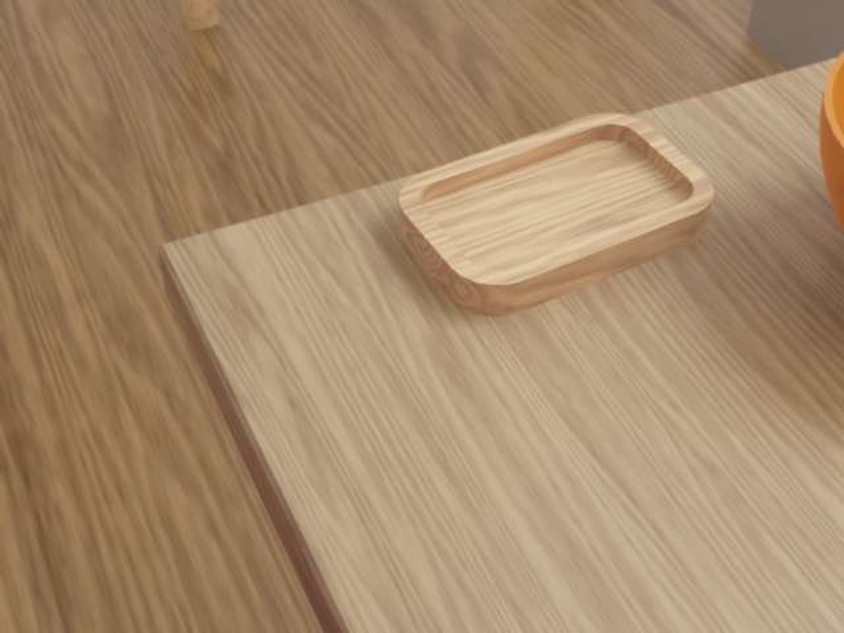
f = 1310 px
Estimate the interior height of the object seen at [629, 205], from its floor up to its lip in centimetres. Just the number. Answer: 0.8
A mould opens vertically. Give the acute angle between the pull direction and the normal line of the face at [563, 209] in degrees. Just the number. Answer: 0
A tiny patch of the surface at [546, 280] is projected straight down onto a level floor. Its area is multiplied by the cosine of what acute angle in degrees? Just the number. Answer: 89
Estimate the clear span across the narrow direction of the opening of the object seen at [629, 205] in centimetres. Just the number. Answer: 5.9
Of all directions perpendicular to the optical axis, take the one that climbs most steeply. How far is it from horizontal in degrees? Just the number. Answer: 46
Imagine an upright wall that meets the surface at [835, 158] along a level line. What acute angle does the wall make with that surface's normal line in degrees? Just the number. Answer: 83
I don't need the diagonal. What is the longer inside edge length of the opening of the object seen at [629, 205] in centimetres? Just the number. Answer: 10.4
